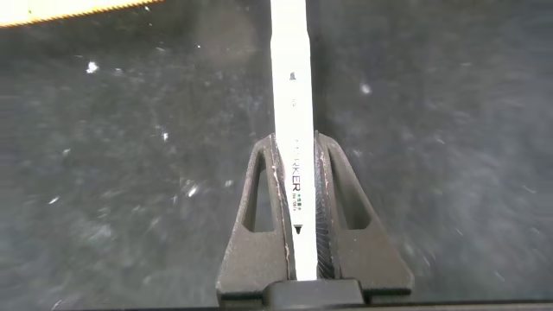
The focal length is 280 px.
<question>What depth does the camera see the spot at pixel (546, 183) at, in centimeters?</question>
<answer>17.2cm</answer>
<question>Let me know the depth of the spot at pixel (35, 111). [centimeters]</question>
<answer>15.9cm</answer>
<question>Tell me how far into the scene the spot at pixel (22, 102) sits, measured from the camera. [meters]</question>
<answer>0.158m</answer>
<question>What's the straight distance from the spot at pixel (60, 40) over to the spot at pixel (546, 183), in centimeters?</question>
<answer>30.3cm</answer>
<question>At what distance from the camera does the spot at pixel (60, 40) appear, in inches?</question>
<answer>6.2in</answer>
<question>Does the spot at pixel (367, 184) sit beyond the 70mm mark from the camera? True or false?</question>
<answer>true</answer>
